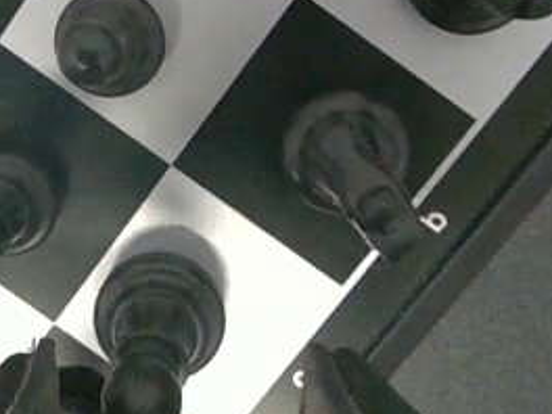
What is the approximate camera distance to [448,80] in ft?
0.393

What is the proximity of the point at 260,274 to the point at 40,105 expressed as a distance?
0.042 m

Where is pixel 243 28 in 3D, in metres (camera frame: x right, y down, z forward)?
(-0.005, -0.026, 0.116)

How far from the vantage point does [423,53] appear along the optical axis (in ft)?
0.389

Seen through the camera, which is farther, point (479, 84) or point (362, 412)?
point (479, 84)

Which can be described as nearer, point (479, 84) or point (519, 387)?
point (479, 84)

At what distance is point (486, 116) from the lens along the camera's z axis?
122 mm

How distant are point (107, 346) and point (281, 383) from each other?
28 millimetres

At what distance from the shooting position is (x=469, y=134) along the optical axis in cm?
12.2

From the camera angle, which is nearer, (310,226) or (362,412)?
(362,412)

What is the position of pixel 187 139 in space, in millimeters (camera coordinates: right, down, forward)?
(-13, -10, 120)

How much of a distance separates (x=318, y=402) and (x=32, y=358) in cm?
3.1

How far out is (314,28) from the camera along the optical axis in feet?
0.382

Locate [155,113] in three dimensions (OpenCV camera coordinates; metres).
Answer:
(-0.018, -0.014, 0.119)

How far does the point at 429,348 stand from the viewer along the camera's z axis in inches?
5.86

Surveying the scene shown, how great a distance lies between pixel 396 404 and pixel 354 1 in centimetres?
5.9

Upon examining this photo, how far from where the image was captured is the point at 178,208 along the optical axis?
123mm

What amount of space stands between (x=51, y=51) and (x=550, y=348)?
97mm

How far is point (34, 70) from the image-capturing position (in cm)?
11.6

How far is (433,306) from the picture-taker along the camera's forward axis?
12.9cm

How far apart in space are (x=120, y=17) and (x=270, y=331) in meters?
0.054

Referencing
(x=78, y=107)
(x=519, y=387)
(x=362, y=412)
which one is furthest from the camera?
(x=519, y=387)

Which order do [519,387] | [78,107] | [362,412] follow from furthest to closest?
[519,387]
[78,107]
[362,412]
